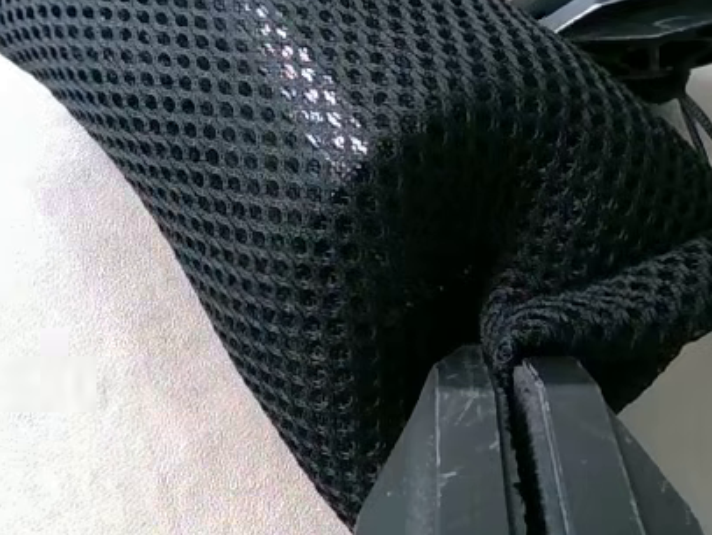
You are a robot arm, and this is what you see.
Question: Seen from the camera, which is farther off, the spot at (2, 23) or the spot at (621, 171)?
1. the spot at (2, 23)
2. the spot at (621, 171)
Answer: 1

Question: Can you tell how far the spot at (469, 221) is from the camera?
1. 3.8cm
2. 6.2cm
3. 10.0cm
Answer: 3

Question: Looking at this photo, what's the depth of the spot at (109, 25)?
1. 28.1cm
2. 13.4cm
Answer: 2

Question: depth of the spot at (130, 493)
1. 8.4cm
2. 13.7cm
Answer: 2

Question: Is the distance from the camera to the spot at (465, 523) smaller than the distance from the camera to the spot at (686, 234)?
1. No
2. Yes
Answer: 2

Question: How far is the spot at (469, 221) located from the spot at (109, 25)?
1. 7.8cm
2. 4.7cm
Answer: 1

Question: How far from the spot at (465, 523) is the spot at (686, 234)?
1. 18.0cm
2. 4.4cm
3. 11.3cm
4. 7.1cm
Answer: 4

